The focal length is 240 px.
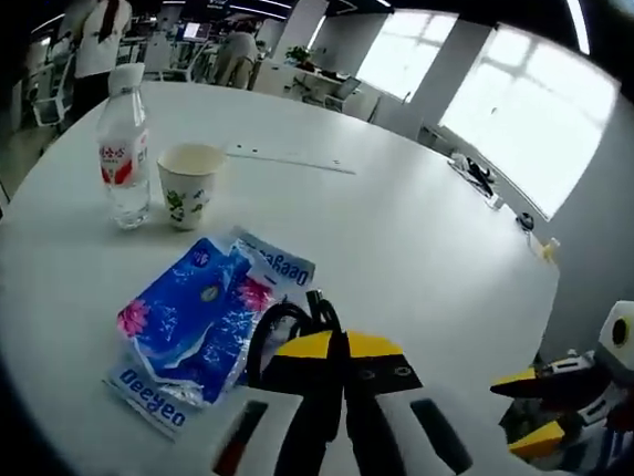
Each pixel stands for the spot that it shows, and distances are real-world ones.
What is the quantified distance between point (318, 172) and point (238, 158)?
0.159 metres

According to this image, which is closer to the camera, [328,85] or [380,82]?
[328,85]

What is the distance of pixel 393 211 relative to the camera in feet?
1.479

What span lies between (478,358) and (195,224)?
0.417 m

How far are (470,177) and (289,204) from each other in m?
1.340

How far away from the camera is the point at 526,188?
1.530m

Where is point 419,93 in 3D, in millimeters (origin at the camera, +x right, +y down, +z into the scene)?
(1353, -1960, 2495)

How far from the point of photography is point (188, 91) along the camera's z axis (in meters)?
0.592

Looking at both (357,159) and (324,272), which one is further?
(357,159)

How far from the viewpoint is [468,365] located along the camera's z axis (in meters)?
0.233

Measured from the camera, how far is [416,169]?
29.89 inches

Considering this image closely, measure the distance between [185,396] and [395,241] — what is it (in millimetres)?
362

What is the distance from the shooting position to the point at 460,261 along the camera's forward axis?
41.4 centimetres

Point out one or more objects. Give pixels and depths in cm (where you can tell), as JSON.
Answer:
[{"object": "paper cup", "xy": [188, 185], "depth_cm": 19.7}, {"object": "coiled cable", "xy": [282, 331]}, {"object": "round white table", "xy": [421, 242], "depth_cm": 40.6}, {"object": "water bottle", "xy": [124, 148]}]

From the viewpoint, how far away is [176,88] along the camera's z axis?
59.4 centimetres

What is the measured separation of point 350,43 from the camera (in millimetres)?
3732

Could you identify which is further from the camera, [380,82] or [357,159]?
[380,82]

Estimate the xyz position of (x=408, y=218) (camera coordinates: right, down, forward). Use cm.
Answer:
(19.0, -4.0, 45.8)
